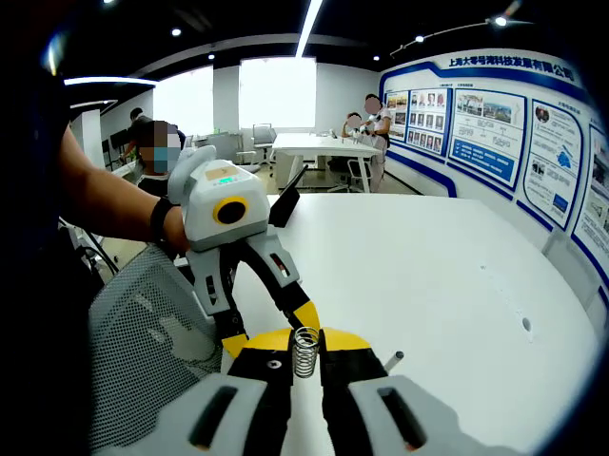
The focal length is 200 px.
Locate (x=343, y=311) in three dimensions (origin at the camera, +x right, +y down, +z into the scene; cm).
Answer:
(5.7, 12.3, 30.2)

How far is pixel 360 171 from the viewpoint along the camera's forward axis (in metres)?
2.272

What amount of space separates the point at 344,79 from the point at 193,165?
194.02 inches

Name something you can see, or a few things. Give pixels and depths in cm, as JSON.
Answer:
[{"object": "spring", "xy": [304, 352], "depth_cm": 11.6}]

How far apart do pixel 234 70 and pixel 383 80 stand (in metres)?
3.390

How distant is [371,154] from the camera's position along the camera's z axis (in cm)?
200.5

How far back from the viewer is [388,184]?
3.494 meters

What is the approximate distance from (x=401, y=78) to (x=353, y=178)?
2750mm

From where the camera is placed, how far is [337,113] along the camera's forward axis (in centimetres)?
395.1

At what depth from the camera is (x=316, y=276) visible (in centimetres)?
36.8

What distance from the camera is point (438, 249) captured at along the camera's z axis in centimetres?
44.6

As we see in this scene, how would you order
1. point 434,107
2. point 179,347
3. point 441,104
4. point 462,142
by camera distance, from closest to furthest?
point 179,347, point 462,142, point 441,104, point 434,107

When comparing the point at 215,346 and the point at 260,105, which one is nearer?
the point at 215,346

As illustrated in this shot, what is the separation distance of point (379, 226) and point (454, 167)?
256.0 centimetres

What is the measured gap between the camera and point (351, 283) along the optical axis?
1.162 ft

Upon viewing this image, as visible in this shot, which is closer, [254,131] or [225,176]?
[225,176]

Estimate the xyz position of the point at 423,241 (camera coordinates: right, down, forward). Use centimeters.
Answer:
(31.0, 2.0, 47.6)

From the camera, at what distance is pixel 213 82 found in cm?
318.4
